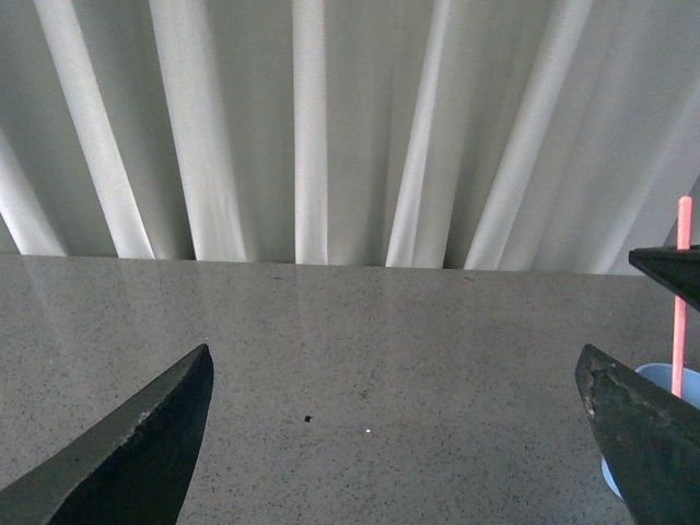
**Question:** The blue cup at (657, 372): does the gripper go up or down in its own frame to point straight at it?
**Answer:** Down.

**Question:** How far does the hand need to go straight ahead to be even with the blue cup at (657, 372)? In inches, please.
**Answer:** 7.1 in.

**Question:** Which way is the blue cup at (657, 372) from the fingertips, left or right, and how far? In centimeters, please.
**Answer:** Right by 23.9 cm.

